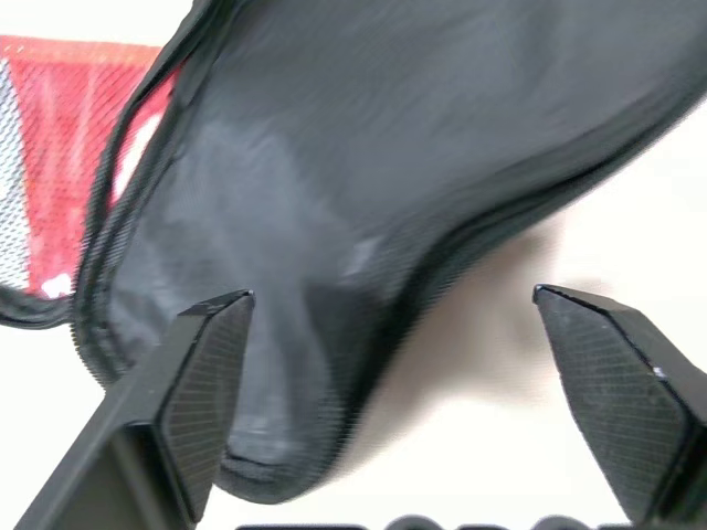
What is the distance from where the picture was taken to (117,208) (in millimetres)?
175

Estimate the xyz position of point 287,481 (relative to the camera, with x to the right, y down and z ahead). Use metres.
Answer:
(-0.019, 0.068, 0.136)

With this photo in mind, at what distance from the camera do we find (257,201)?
15.9 cm

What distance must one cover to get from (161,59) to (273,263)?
103 millimetres

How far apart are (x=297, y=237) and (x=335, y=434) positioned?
0.213 feet

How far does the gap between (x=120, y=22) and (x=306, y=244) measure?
14.3 cm

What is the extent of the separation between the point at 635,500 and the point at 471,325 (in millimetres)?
65

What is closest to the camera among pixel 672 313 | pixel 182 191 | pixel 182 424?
pixel 182 424

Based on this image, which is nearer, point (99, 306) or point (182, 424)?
point (182, 424)

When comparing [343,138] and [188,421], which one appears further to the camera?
[343,138]

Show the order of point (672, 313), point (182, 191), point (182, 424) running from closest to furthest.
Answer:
1. point (182, 424)
2. point (672, 313)
3. point (182, 191)

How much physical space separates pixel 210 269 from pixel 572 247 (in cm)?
12.2

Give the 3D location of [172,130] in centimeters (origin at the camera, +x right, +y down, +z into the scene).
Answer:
(-7.2, -5.5, 17.7)

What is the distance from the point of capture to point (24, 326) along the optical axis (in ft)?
0.62

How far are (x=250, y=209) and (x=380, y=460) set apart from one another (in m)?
0.10

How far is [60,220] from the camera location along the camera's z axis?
0.19m

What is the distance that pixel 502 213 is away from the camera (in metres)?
0.13

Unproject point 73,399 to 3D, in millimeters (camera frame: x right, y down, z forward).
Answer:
(-112, 54, 175)

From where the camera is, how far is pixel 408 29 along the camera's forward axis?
0.16m

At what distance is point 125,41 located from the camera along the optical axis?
0.627ft

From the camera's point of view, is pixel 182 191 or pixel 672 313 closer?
pixel 672 313

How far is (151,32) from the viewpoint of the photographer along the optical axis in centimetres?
18.7

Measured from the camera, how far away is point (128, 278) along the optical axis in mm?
172
